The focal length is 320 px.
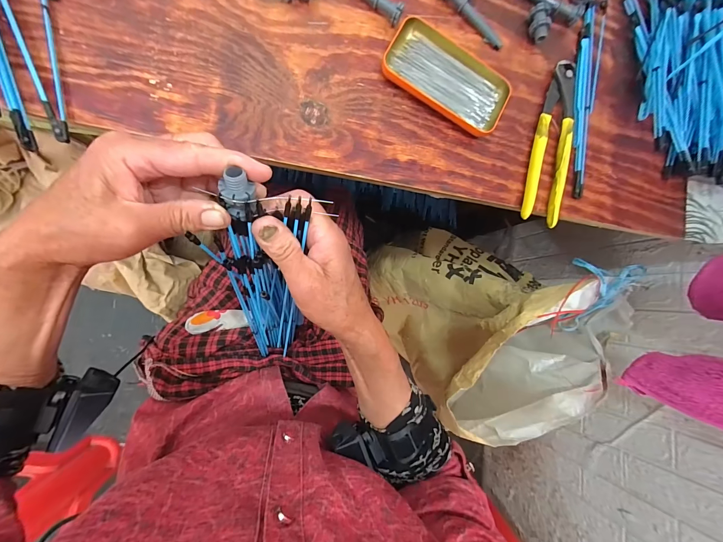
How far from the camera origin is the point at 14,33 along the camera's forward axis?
0.273 metres

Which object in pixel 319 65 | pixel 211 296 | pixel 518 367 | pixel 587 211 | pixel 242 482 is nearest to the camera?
pixel 242 482

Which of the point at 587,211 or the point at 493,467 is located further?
the point at 493,467

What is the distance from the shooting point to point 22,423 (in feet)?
0.797

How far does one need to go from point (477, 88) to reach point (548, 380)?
50.7cm

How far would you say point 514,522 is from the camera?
1.023 meters

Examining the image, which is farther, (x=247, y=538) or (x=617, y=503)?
(x=617, y=503)

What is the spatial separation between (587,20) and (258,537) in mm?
663

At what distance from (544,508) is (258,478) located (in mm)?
1032

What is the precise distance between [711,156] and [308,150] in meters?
0.535

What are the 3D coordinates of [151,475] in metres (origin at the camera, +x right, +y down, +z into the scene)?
(-0.147, 0.143, 0.224)

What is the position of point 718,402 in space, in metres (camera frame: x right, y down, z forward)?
(0.380, 0.140, 0.339)

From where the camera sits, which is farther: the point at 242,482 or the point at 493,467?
the point at 493,467

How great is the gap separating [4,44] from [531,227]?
46.44 inches

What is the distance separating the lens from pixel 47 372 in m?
0.254

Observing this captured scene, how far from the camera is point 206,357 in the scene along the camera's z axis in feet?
1.401

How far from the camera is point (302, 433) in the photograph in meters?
0.302

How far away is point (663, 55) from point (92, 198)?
0.657 m

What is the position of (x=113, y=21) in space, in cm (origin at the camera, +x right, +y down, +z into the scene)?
(-23.3, -23.5, 30.0)

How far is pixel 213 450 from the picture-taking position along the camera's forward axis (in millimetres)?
261

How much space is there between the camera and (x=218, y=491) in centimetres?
23.3

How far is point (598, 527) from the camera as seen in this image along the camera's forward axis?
0.755 meters

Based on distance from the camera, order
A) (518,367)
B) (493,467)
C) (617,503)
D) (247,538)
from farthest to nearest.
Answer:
(493,467)
(617,503)
(518,367)
(247,538)
